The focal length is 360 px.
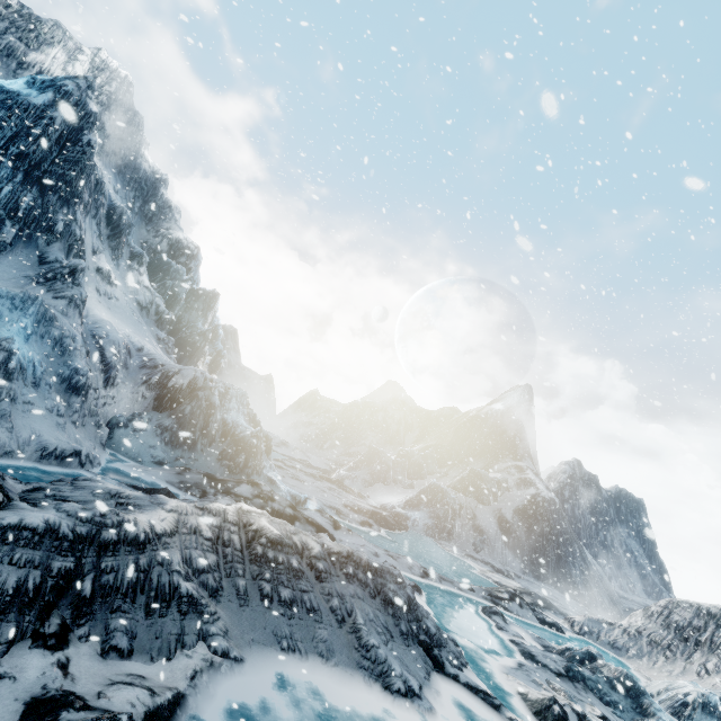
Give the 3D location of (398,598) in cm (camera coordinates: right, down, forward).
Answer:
(107, 674, 1020)

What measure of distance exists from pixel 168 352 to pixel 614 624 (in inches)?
1476

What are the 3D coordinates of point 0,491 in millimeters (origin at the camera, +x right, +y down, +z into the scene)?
(-6630, 2418, 6641)

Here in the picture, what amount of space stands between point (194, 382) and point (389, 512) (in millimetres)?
24657

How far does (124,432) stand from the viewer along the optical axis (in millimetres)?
17328

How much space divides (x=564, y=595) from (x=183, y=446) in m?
43.3

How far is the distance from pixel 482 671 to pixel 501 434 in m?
62.2

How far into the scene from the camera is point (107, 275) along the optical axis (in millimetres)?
26172

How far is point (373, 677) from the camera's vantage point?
7.55 metres

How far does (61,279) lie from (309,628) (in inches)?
787

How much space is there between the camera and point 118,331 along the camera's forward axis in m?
21.5

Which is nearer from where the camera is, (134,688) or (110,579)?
(134,688)

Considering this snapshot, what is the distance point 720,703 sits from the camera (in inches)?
572

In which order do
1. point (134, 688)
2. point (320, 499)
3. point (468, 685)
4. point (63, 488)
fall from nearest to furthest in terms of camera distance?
point (134, 688) → point (63, 488) → point (468, 685) → point (320, 499)

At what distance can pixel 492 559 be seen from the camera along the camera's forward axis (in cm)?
4012

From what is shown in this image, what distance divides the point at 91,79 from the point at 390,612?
35.0 meters

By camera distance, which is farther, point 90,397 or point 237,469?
point 237,469

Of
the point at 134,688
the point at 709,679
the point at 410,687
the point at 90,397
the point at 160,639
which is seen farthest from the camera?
the point at 709,679

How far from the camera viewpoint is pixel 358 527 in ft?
83.9

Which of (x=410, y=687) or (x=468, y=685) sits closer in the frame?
(x=410, y=687)

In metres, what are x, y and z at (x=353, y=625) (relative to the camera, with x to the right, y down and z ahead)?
(-0.18, 6.35, 8.62)

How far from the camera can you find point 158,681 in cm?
508

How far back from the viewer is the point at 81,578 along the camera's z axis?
5.56 metres
